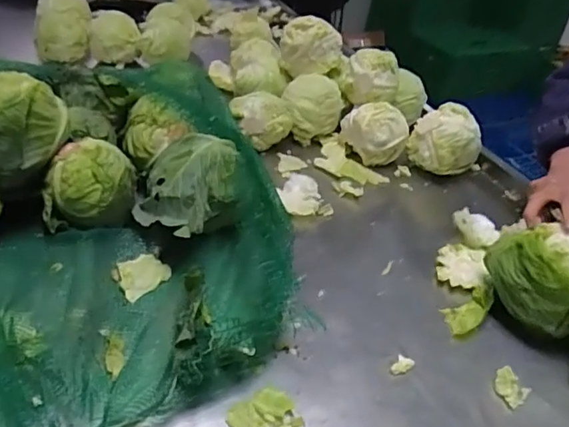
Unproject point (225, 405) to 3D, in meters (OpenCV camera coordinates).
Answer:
(-0.070, 0.226, 0.640)

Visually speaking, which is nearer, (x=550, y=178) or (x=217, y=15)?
(x=550, y=178)

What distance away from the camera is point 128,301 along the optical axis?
752mm

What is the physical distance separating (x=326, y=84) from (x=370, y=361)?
57.1 cm

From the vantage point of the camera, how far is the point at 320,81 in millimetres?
1065

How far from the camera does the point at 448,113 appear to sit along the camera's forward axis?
1.00 meters

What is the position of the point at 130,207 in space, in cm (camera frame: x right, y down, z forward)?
(-24.5, -0.9, 84.4)

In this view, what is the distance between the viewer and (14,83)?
76.0 cm

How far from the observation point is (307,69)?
3.511ft

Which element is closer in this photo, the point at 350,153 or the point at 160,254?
the point at 160,254

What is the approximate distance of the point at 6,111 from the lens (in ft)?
2.29

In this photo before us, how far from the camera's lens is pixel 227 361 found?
638mm

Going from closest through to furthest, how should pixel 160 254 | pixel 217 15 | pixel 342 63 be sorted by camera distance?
pixel 160 254 → pixel 342 63 → pixel 217 15

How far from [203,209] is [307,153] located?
0.39 meters

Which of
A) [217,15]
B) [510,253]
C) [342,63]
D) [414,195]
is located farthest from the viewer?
[217,15]

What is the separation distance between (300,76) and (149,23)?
1.463 ft

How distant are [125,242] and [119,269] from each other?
0.191 feet

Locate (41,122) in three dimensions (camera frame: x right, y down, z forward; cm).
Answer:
(-34.9, -13.1, 75.6)

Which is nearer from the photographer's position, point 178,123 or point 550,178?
point 550,178

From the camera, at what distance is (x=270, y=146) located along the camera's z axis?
3.447 feet

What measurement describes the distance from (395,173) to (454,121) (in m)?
0.15

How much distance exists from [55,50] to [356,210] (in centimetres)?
83.6

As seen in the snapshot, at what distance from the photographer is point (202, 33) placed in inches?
60.20
